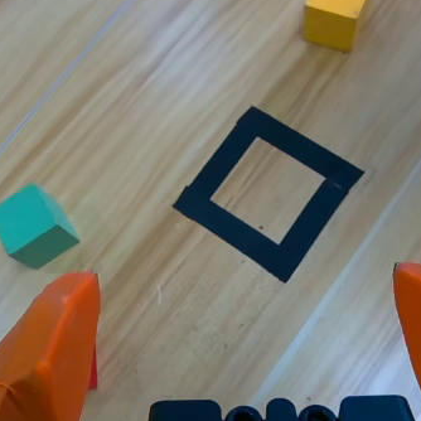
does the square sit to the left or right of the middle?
right
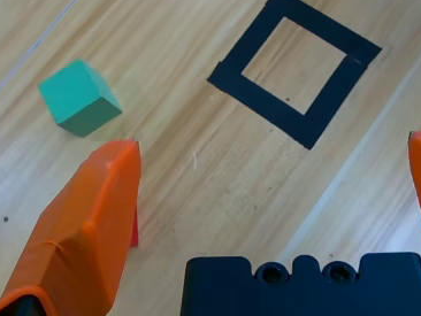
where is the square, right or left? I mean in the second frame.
right
